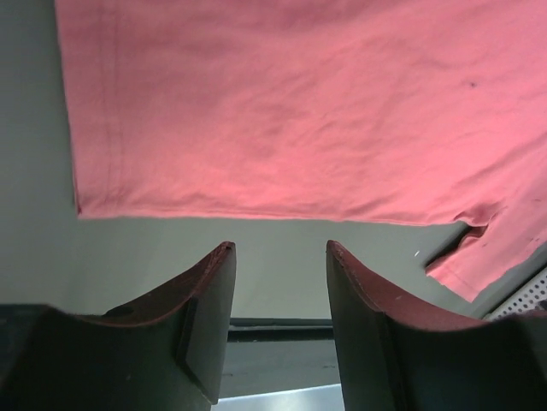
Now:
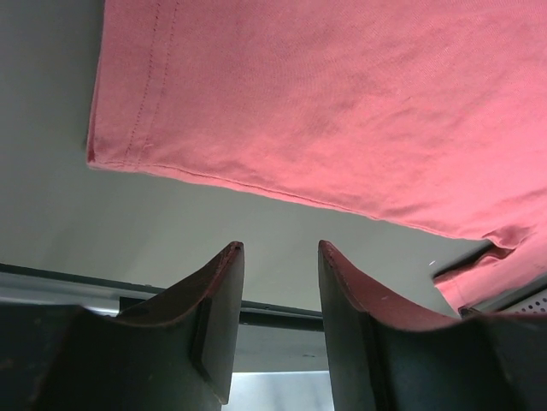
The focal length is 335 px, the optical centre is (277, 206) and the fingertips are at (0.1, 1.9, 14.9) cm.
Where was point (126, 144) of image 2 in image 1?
[104, 196]
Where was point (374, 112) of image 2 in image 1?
[300, 132]
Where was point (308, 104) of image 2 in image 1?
[241, 137]
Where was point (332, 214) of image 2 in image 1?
[297, 223]
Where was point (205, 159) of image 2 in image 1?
[171, 196]
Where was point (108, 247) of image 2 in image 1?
[110, 286]
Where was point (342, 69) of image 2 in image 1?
[259, 105]
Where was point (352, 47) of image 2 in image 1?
[261, 87]
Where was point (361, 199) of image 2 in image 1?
[319, 205]
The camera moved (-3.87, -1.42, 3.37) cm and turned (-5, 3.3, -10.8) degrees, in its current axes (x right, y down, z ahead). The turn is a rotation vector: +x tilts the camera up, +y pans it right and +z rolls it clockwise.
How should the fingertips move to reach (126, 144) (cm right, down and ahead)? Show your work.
In image 1: (104, 196)
Lens distortion: small
Without the rotation = (104, 196) rotated by (5, -3.3, 10.8) degrees = (85, 130)
Parallax in x = 85 - 126 = -41 px
Pixels from centre = 85 - 277 = -192 px
Depth = (focal length * move right - pixels from centre * move ahead) / parallax = (335 * (-3.87) - (-192) * 3.37) / (-41) = (-1296.45 - (-647.04)) / (-41) = -649.41 / (-41) = 15.8 cm
Right of the camera = (x - centre x) * depth / focal length = (126 - 277) * 15.8 / 335 = -7.1 cm
Down from the camera = (y - centre y) * depth / focal length = (144 - 206) * 15.8 / 335 = -2.9 cm
From the fingertips = (right, down, depth) - fingertips = (-7.1, -2.9, 15.8) - (0.1, 1.9, 14.9) = (-7.2, -4.8, 0.9) cm
Would closing now pinch that exact spot? no
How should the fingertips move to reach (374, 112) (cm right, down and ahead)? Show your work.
In image 1: (300, 132)
Lens distortion: small
Without the rotation = (300, 132) rotated by (5, -3.3, 10.8) degrees = (298, 105)
Parallax in x = 298 - 374 = -76 px
Pixels from centre = 298 - 277 = 21 px
Depth = (focal length * move right - pixels from centre * move ahead) / parallax = (335 * (-3.87) - 21 * 3.37) / (-76) = (-1296.45 - 70.77) / (-76) = -1367.22 / (-76) = 18.0 cm
Right of the camera = (x - centre x) * depth / focal length = (374 - 277) * 18.0 / 335 = 5.2 cm
Down from the camera = (y - centre y) * depth / focal length = (112 - 206) * 18.0 / 335 = -5.1 cm
From the fingertips = (right, down, depth) - fingertips = (5.2, -5.1, 18.0) - (0.1, 1.9, 14.9) = (5.1, -7.0, 3.1) cm
Would closing now pinch that exact spot? no
